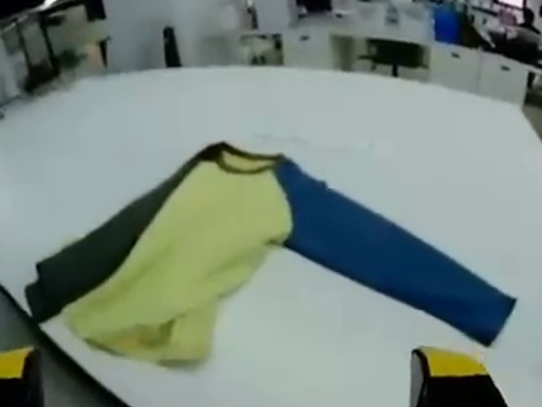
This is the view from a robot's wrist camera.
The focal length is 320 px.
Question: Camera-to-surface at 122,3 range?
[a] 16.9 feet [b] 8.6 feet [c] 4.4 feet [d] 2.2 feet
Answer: [b] 8.6 feet

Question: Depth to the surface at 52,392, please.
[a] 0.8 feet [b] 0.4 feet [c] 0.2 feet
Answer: [a] 0.8 feet

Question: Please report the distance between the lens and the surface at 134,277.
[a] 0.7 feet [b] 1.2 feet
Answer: [b] 1.2 feet

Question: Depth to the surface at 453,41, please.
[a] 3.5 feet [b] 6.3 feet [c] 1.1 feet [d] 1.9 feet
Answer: [b] 6.3 feet

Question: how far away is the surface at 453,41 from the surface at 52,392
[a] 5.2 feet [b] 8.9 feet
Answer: [b] 8.9 feet

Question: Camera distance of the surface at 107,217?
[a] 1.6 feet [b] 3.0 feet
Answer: [a] 1.6 feet

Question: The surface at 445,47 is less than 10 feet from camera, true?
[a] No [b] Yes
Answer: [b] Yes

